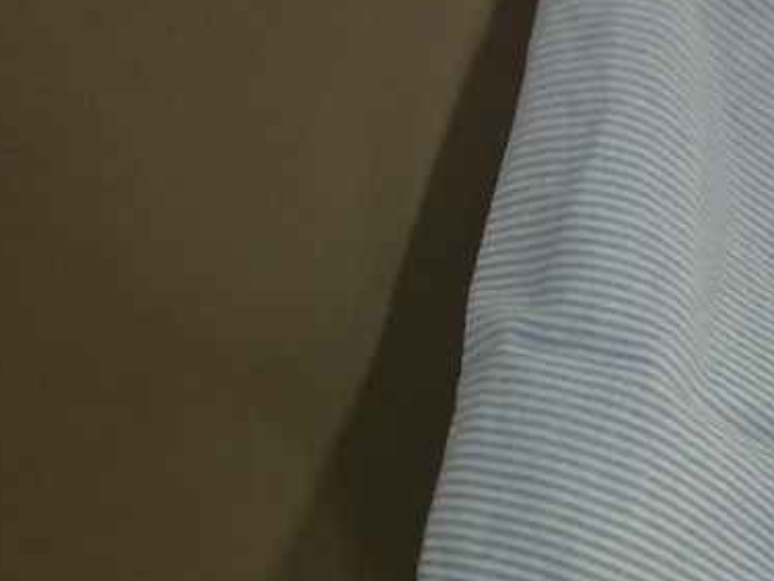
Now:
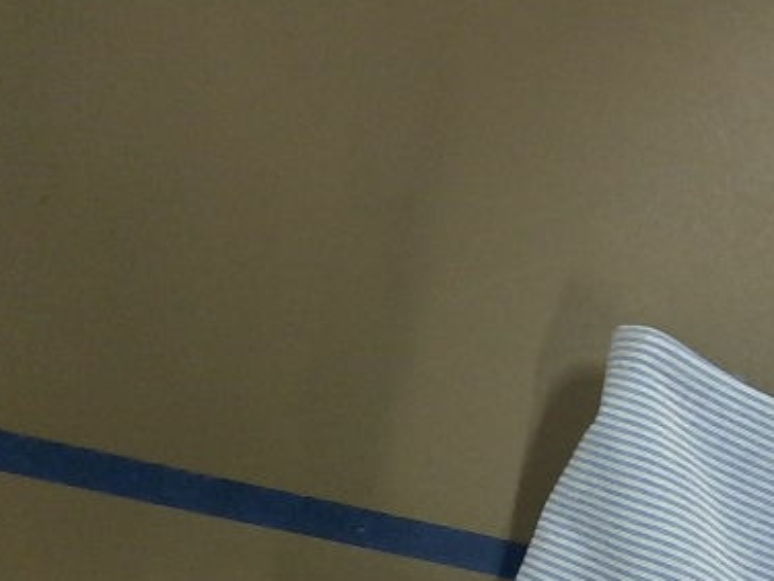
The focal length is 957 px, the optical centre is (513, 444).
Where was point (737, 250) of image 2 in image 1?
out of view
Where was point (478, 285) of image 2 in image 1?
out of view
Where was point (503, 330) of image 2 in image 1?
out of view
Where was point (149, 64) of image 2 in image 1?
out of view
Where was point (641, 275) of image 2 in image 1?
out of view
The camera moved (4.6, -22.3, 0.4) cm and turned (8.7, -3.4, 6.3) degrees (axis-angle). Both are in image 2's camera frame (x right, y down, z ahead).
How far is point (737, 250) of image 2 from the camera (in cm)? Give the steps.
In image 1: out of view, so can't triangulate
Depth by eye ≈ 27.8 cm
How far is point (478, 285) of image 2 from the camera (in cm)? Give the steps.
In image 1: out of view, so can't triangulate
Depth by eye ≈ 26.3 cm
